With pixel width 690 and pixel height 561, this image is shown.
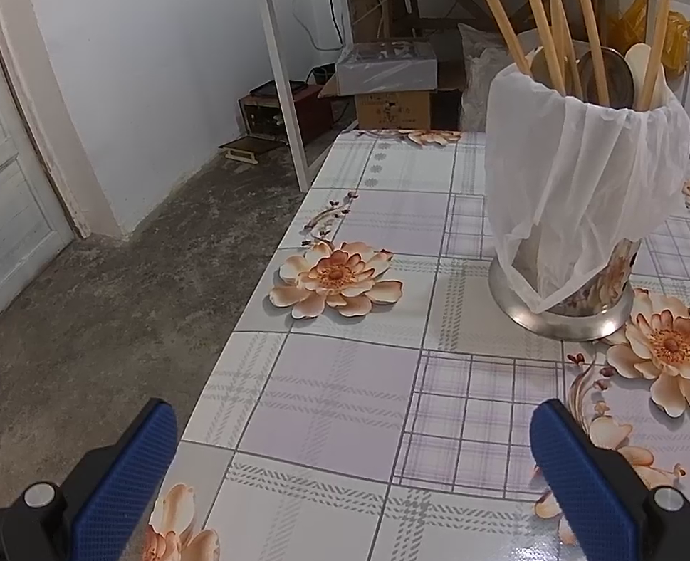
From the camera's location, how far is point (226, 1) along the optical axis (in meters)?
1.543

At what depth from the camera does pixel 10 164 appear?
3.678 feet

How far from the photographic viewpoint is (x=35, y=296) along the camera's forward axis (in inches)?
47.75

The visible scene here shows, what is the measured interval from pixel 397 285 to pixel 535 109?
0.590 feet

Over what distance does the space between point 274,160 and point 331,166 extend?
120.4 cm

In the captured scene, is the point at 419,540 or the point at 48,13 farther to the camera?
the point at 48,13

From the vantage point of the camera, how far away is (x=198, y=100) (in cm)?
156.6

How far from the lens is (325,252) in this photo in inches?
15.25

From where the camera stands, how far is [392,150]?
500 mm

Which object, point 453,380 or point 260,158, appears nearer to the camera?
point 453,380

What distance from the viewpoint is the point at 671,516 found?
0.169ft

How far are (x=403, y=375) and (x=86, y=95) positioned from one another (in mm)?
1353

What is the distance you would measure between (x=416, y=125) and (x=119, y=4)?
1.076 meters

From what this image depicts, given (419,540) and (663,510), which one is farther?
(419,540)

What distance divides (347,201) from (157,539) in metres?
0.351

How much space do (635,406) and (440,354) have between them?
0.138 m

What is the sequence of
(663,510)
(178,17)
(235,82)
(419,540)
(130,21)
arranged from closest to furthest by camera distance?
(663,510)
(419,540)
(130,21)
(178,17)
(235,82)

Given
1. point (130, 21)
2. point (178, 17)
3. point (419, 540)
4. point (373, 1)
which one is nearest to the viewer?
point (419, 540)

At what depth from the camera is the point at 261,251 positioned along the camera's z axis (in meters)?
1.207

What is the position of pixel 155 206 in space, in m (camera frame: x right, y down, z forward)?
(-0.698, -0.275, 1.495)

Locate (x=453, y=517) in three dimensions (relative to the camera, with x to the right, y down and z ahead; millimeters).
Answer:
(57, 125, 202)

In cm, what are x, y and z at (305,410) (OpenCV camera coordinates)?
(-2.5, 8.2, 26.9)

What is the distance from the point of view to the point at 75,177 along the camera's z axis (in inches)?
49.60
